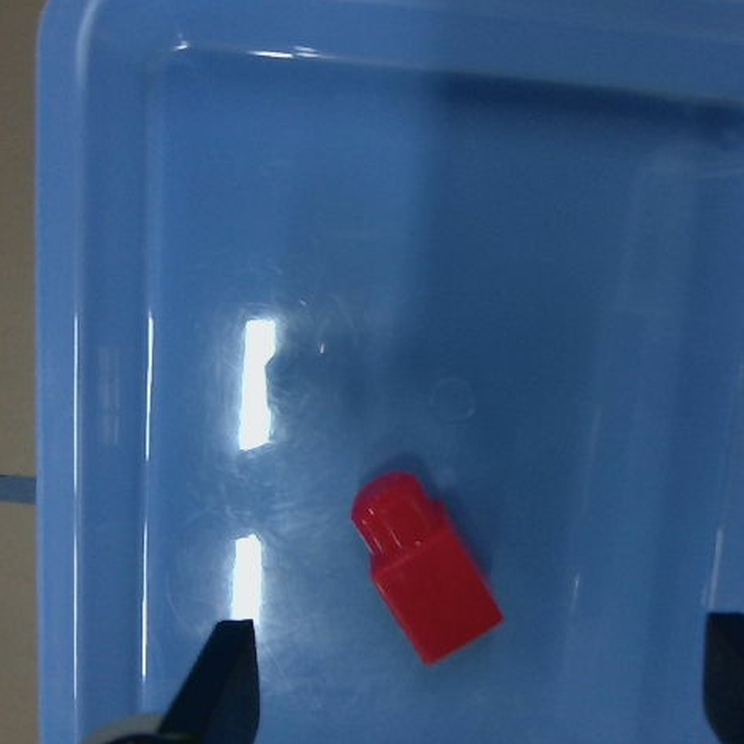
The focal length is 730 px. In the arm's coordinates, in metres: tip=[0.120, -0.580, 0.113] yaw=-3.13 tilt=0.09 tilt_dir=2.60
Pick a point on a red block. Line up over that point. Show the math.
Red block: pixel (431, 583)
Where the gripper would land: (435, 499)
Offset right in the picture ≈ -0.002 m
Offset up in the picture ≈ -0.025 m
Picture right, in the arm's axes = (cos(yaw), sin(yaw)) = (cos(-3.13), sin(-3.13)) = (-1.000, -0.012)
Picture up, in the arm's axes = (-sin(yaw), cos(yaw)) = (0.012, -1.000)
Move = offset right · picture right + offset up · picture up = -0.002 · (-1.000, -0.012) + (-0.025) · (0.012, -1.000) = (0.002, 0.025) m
Goal = tip + move = (0.120, -0.580) + (0.002, 0.025) = (0.122, -0.555) m
Length of the move = √(0.002² + 0.025²) = 0.025 m
Lined up before moving (within 0.02 m)? 0.025 ≥ 0.02, so no
